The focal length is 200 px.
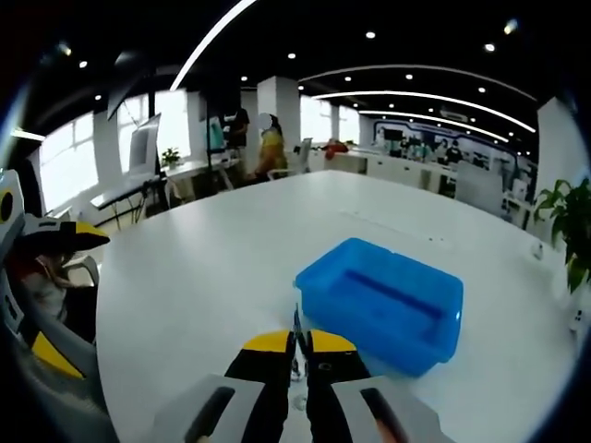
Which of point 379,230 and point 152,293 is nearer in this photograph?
point 152,293

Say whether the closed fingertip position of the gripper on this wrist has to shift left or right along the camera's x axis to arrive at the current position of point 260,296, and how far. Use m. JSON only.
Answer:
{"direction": "left", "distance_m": 0.051}

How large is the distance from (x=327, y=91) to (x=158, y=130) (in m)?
5.347

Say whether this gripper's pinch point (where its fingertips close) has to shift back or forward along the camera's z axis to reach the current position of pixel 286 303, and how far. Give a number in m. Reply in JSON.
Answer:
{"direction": "forward", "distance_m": 0.103}

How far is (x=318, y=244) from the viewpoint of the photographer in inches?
13.89

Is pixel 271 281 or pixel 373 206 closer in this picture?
pixel 271 281

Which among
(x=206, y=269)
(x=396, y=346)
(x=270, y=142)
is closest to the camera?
(x=396, y=346)

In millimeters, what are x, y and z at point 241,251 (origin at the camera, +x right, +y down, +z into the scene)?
(-99, 27, 333)

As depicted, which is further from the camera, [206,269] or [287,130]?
[287,130]

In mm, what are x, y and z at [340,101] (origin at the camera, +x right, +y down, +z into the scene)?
(1289, -4081, 4812)

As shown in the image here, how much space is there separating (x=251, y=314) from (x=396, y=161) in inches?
102.10

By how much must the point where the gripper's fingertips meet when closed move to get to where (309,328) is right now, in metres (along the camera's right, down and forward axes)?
(0.009, 0.036, 0.067)

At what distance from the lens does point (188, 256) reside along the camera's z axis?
1.040 feet

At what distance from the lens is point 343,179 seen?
0.876m

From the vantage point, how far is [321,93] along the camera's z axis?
4382 millimetres

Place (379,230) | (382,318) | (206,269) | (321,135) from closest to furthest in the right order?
(382,318)
(206,269)
(379,230)
(321,135)

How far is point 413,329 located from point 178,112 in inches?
194.45

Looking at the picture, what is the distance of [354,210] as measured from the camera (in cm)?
50.3

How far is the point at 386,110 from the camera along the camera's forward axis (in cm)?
460.6

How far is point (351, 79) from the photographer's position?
11.031ft

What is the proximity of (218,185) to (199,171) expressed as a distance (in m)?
0.454

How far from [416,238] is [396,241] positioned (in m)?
0.058

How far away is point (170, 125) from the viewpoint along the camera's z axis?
10.111 feet

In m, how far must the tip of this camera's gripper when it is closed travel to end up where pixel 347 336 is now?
0.072

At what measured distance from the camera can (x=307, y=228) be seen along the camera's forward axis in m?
0.411

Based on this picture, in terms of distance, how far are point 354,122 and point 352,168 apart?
10.047 feet

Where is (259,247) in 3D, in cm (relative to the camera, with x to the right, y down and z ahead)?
(-6.9, 2.1, 34.2)
